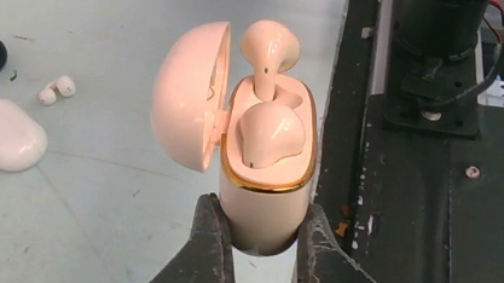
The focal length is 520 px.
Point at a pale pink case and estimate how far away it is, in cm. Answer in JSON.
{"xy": [265, 195], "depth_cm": 11.2}
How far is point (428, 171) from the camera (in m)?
0.363
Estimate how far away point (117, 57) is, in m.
0.433
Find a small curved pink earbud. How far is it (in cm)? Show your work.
Location: (272, 132)
Edges: (240, 138), (305, 129)
Size in the image = √((305 − 240)² + (138 − 129)²) = 66 px
Actual size ≈ 1.5 cm
Distance = focal length × actual size ÷ size in the image = 520 × 1.5 ÷ 66 = 11.8 cm
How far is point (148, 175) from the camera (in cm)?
36.1
